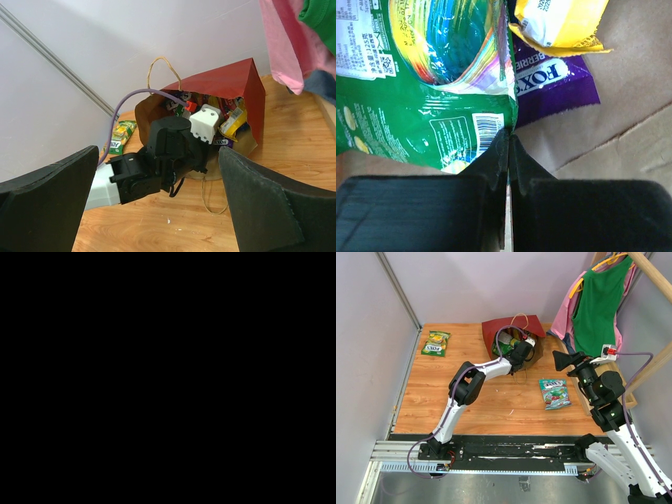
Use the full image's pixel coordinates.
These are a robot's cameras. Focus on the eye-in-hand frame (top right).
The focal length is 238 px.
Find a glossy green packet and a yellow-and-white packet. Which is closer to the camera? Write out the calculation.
Glossy green packet: at (403, 112), depth ~ 14.5 cm
Yellow-and-white packet: at (566, 3), depth ~ 10.9 cm
Compare the depths: 10.9 < 14.5
Answer: yellow-and-white packet
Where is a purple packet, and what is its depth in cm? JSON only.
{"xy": [557, 81], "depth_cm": 15.1}
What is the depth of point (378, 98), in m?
0.145
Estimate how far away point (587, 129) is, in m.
0.148
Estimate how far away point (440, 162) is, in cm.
15.3
